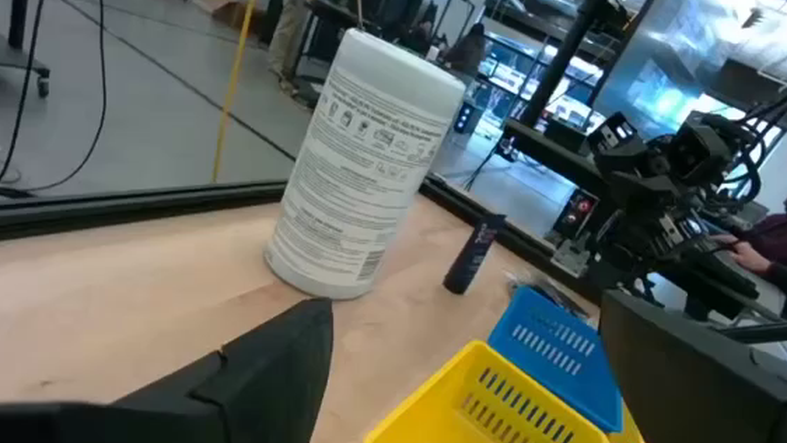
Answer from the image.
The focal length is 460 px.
Find the true width of the white canister at pixel (x=388, y=101).
=> 9.9 cm
Sanity check: how long is the white canister at pixel (x=388, y=101) really?
=> 21.0 cm
How far is the yellow tray at pixel (x=479, y=424) from me, looking through this camera?
=> 33.5 cm
